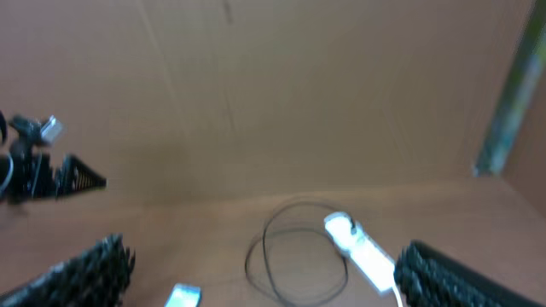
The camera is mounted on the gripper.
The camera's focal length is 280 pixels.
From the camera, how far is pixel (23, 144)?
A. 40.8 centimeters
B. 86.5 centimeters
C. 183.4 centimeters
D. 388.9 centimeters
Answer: A
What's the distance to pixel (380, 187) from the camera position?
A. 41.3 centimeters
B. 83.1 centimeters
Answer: B
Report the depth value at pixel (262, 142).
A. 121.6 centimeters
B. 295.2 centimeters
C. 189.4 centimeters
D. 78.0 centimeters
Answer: D
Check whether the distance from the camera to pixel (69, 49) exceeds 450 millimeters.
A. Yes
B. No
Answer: A
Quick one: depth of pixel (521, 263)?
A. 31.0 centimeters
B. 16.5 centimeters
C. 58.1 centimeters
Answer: C
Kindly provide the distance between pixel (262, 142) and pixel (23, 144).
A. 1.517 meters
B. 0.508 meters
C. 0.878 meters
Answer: B
